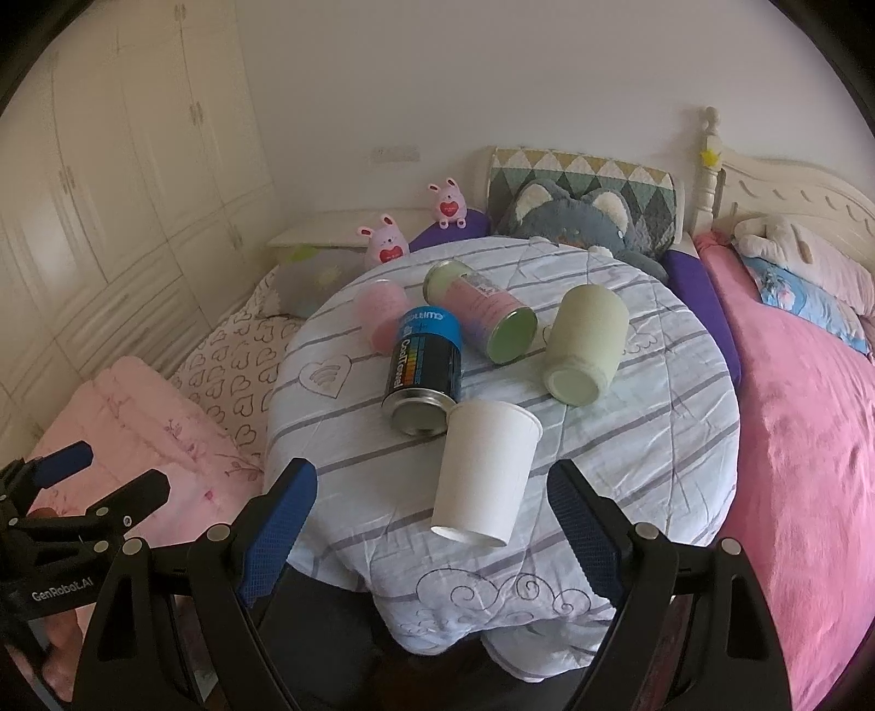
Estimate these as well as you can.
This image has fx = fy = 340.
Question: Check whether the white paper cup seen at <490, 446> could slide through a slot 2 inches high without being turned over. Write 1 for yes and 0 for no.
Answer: 0

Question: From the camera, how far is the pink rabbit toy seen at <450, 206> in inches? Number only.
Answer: 38.2

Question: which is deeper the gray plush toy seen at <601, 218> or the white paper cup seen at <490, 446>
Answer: gray plush toy

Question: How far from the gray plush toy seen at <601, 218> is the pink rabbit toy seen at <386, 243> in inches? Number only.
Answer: 25.1

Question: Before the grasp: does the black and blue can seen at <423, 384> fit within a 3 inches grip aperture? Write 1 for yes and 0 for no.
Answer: 1

